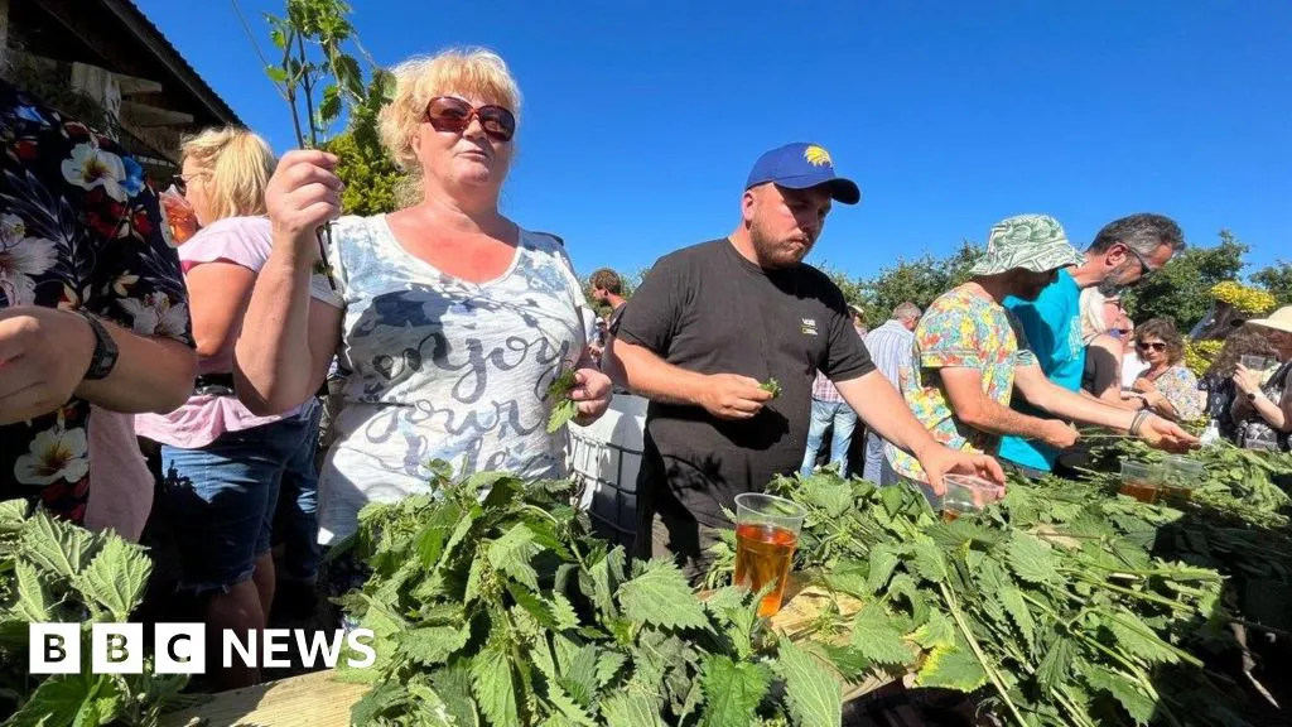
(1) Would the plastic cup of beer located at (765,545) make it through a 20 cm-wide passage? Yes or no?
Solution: yes
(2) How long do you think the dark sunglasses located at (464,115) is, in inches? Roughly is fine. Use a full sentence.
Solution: Along its longest axis, the dark sunglasses located at (464,115) measures 6 in.
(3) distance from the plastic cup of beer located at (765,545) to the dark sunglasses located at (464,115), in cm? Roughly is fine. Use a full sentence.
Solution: A string stretched from the plastic cup of beer located at (765,545) to the dark sunglasses located at (464,115) would measure 79 cm.
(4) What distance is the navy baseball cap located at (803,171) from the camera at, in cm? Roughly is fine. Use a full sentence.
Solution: Along the camera's viewing axis, the navy baseball cap located at (803,171) is 153 cm out.
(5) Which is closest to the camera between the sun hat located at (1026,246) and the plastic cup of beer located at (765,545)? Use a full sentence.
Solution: Of the sun hat located at (1026,246) and the plastic cup of beer located at (765,545), the camera is closer to the plastic cup of beer.
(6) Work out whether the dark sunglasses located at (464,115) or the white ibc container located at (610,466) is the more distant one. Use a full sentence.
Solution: Seen from the camera, of the dark sunglasses located at (464,115) and the white ibc container located at (610,466) the further one is the white ibc container.
